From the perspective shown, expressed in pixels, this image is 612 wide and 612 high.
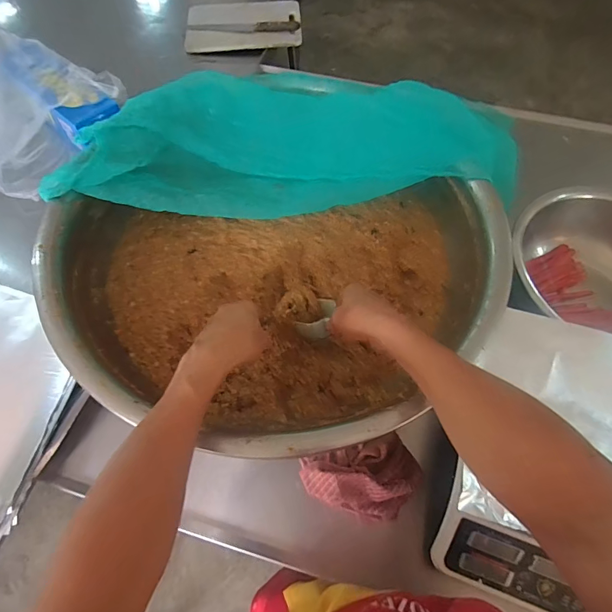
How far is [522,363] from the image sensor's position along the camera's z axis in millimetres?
540

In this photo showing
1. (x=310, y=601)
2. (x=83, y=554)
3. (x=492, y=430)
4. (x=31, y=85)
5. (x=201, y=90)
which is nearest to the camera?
(x=83, y=554)

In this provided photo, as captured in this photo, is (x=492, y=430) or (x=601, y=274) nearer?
(x=492, y=430)

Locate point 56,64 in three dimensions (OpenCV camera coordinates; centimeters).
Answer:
(-58.8, -56.9, 87.2)

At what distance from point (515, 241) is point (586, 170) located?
20.31 inches

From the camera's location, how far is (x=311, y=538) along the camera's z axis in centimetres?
52.2

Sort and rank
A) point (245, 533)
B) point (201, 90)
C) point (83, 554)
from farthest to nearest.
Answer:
1. point (201, 90)
2. point (245, 533)
3. point (83, 554)

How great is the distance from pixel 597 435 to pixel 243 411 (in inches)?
19.21

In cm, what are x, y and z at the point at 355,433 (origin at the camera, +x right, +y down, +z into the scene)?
(5.4, 13.8, 40.1)

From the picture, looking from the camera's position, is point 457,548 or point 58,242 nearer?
point 457,548

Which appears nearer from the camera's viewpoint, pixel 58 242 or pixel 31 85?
pixel 58 242

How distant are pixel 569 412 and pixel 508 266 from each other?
0.219m

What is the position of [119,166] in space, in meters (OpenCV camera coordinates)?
(-0.297, -0.222, 0.587)

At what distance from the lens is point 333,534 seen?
52.4cm

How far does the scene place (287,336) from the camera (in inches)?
23.53

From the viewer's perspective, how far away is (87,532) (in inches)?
9.76

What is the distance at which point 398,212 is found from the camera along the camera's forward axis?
0.674 m

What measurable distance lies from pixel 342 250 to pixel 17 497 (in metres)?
0.598

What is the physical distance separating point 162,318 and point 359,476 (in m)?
0.375

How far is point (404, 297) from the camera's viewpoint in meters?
0.648

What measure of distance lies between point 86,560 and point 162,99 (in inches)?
26.48

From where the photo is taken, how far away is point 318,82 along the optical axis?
2.242 ft

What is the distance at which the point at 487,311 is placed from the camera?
0.475 m
